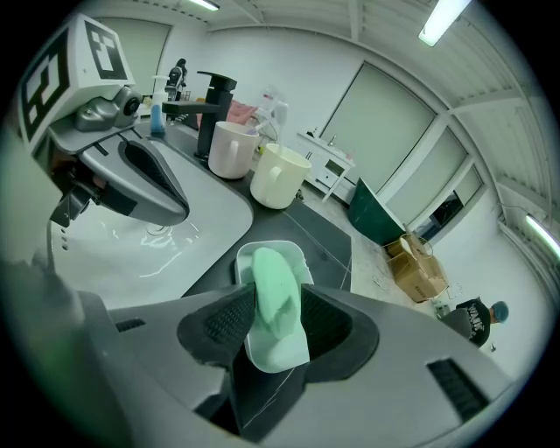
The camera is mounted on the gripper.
Along the camera's viewing axis, pixel [201, 223] is 16 cm out.
Along the camera's viewing axis, pixel [313, 191] is 231 cm out.
Along the camera's viewing axis, pixel [358, 228] is 203 cm out.
